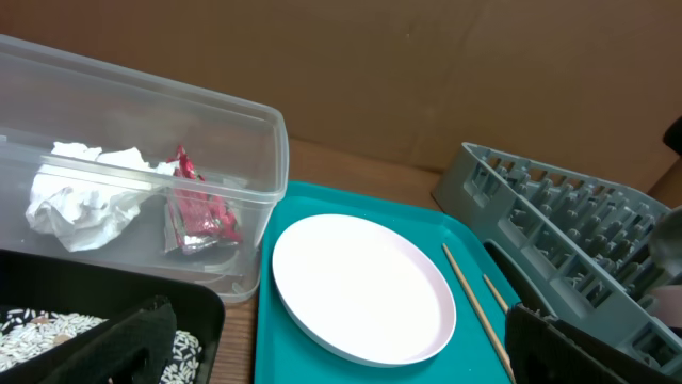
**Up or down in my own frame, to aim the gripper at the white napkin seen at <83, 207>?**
You'd move down.

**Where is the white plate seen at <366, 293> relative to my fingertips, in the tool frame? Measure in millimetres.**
Move 23 millimetres to the right, 168 millimetres down and 193 millimetres forward.

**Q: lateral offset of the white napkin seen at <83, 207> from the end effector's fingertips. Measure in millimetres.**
Just about 184 millimetres to the left.

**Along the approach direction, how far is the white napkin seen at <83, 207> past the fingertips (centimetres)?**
14.4 centimetres ahead.

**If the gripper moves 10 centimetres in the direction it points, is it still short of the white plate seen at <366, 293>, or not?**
yes

